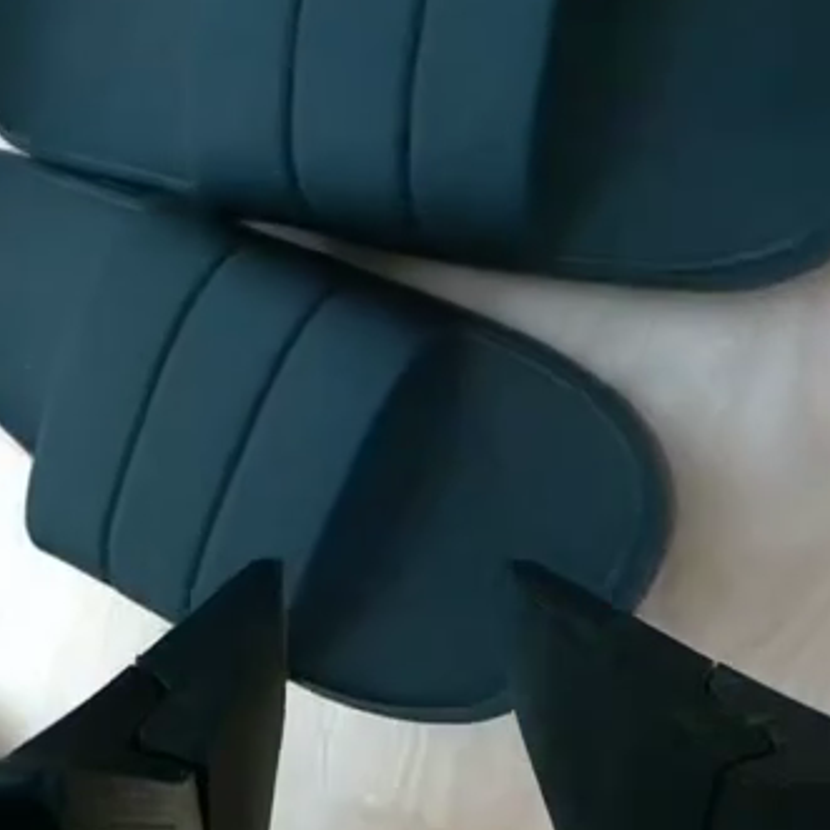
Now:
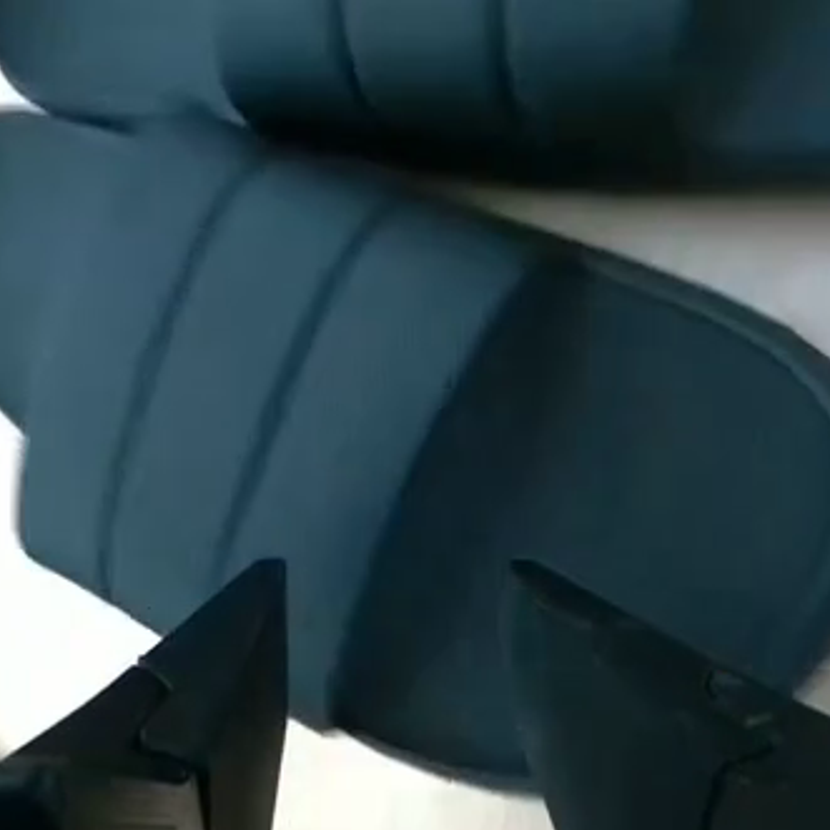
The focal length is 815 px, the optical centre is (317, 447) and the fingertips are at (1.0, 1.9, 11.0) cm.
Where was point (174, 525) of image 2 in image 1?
[167, 522]
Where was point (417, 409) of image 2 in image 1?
[344, 443]
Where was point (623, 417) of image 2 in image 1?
[490, 446]
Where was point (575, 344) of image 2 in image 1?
[458, 391]
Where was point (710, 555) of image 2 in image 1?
[546, 545]
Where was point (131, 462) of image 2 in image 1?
[126, 476]
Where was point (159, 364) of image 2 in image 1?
[150, 399]
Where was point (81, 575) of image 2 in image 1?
[85, 564]
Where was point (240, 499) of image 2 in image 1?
[214, 508]
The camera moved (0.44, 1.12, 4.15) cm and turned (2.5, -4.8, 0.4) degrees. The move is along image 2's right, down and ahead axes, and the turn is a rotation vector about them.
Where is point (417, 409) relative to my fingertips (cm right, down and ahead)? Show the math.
In image 1: (344, 443)
Lens distortion: small
With the camera's turn undone = (344, 443) rotated by (-2.5, 4.8, -0.4) degrees = (413, 478)
Shift in y = 478 - 409 = 69 px
Pixels from centre = 478 - 447 = 31 px
Depth = (focal length * move down - pixels from centre * move ahead) / shift = (815 * 1.12 - 31 * 4.15) / 69 = (912.8 - 128.65) / 69 = 784.15 / 69 = 11.4 cm
Right of the camera = (x - centre x) * depth / focal length = (417 - 317) * 11.4 / 815 = 1.4 cm
Down from the camera = (y - centre y) * depth / focal length = (409 - 447) * 11.4 / 815 = -0.5 cm
Offset = (right, down, depth) - fingertips = (1.4, -0.5, 11.4) - (1.0, 1.9, 11.0) = (0.4, -2.4, 0.4) cm
Between the fingers? no
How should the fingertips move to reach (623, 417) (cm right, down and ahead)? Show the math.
In image 1: (490, 446)
Lens distortion: small
With the camera's turn undone = (490, 446) rotated by (-2.5, 4.8, -0.4) degrees = (563, 480)
Shift in y = 480 - 417 = 63 px
Pixels from centre = 480 - 447 = 33 px
Depth = (focal length * move down - pixels from centre * move ahead) / shift = (815 * 1.12 - 33 * 4.15) / 63 = (912.8 - 136.95) / 63 = 775.85 / 63 = 12.3 cm
Right of the camera = (x - centre x) * depth / focal length = (623 - 317) * 12.3 / 815 = 4.6 cm
Down from the camera = (y - centre y) * depth / focal length = (417 - 447) * 12.3 / 815 = -0.5 cm
Offset = (right, down, depth) - fingertips = (4.6, -0.5, 12.3) - (1.0, 1.9, 11.0) = (3.6, -2.4, 1.3) cm
Between the fingers? no
